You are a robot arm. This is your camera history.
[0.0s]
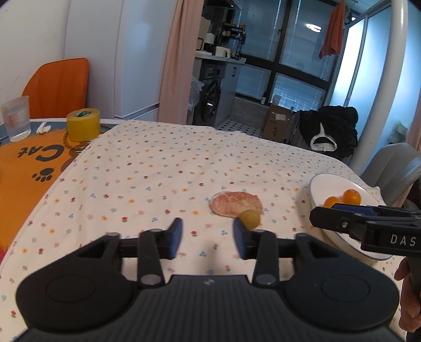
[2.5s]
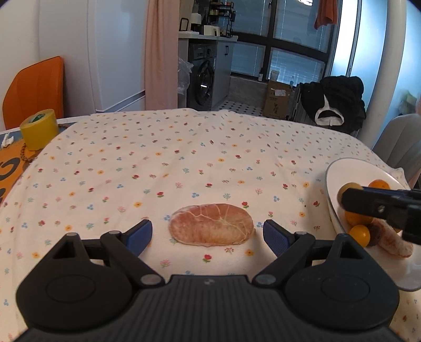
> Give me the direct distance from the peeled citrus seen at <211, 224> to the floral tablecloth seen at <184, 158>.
107 mm
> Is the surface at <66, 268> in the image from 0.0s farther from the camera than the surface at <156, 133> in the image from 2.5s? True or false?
false
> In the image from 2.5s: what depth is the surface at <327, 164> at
275 mm
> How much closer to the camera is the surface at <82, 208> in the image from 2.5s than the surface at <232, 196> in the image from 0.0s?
88 mm
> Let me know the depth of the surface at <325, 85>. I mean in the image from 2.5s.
894 mm
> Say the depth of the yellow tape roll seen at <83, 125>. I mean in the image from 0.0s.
332 mm
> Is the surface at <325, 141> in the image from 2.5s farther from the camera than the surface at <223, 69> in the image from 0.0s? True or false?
false
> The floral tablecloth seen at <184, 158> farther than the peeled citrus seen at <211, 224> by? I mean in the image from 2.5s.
80 mm
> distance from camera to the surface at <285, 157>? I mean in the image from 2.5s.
274 mm
